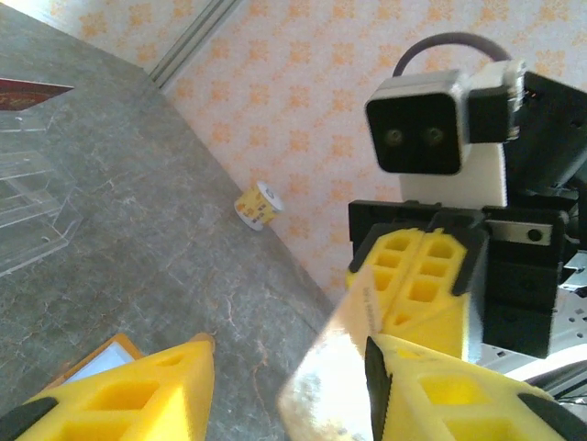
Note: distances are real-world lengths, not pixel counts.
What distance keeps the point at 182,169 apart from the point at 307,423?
582mm

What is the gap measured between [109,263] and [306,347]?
0.314 meters

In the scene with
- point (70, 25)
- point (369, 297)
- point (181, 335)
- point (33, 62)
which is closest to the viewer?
point (369, 297)

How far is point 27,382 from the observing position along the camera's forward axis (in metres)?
0.227

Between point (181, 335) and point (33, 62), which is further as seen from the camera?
point (33, 62)

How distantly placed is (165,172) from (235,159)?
28.3 centimetres

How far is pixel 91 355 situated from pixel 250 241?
1.258 ft

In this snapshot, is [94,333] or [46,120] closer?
[94,333]

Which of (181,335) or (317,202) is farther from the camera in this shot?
(317,202)

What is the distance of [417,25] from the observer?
696 mm

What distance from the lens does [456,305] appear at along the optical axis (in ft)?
0.420

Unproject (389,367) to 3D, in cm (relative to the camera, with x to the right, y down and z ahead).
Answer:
(2.0, 2.9, 7.3)

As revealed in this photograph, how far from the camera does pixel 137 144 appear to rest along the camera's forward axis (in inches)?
21.61

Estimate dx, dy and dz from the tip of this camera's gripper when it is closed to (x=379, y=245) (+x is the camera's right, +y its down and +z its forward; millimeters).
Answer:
(40, -24, 71)

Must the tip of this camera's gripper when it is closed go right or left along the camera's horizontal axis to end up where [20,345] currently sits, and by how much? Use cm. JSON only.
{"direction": "left", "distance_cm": 18.0}

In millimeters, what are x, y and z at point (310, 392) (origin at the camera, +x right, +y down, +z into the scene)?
(5, 42, 87)

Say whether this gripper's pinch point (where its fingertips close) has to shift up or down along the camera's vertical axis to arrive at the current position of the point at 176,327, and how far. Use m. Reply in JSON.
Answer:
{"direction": "down", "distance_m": 0.071}

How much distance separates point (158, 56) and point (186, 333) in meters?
0.691

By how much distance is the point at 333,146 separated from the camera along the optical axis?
0.760 metres

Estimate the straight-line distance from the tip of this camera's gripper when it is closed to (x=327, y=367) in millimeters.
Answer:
9

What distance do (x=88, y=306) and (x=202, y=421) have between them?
0.266 metres

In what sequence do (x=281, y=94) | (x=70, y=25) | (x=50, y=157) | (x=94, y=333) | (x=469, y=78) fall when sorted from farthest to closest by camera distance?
(x=281, y=94) → (x=70, y=25) → (x=50, y=157) → (x=94, y=333) → (x=469, y=78)

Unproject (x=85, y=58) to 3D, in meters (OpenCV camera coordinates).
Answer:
(-0.349, -0.280, 0.614)

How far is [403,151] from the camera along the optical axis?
0.173 m

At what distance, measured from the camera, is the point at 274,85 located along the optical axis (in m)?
0.787

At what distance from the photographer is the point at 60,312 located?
0.275 m

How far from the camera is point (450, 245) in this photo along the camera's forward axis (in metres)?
0.151
